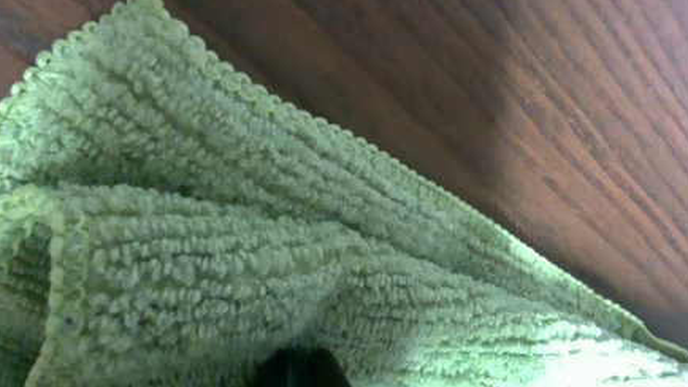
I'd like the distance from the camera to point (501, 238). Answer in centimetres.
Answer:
12.3 cm
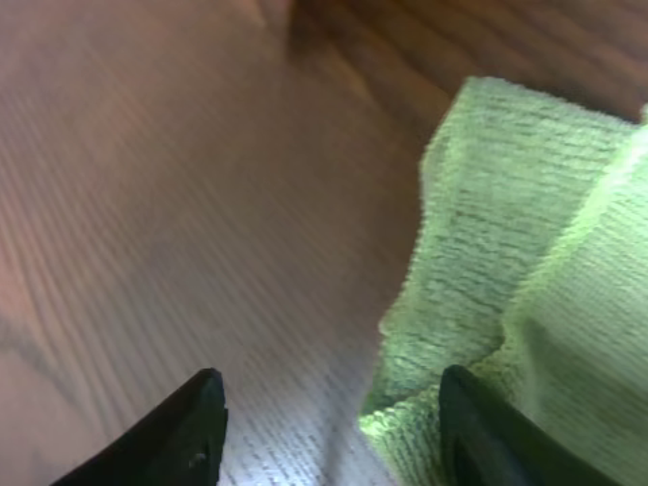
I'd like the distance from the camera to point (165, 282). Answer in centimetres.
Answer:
19.0 cm
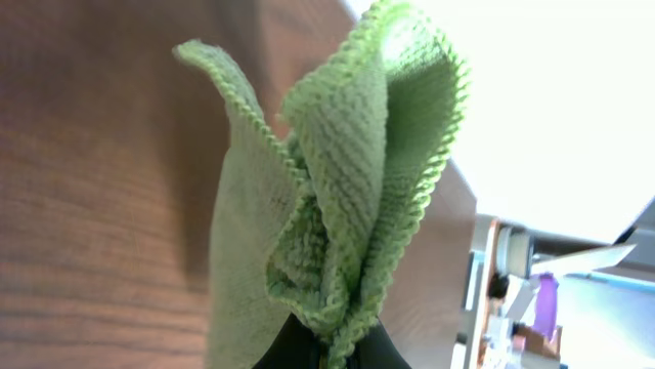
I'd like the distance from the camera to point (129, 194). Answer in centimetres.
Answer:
18.0 cm
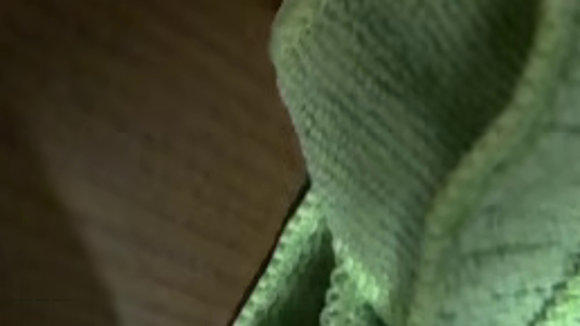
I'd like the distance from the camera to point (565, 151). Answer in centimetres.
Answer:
8.0 cm
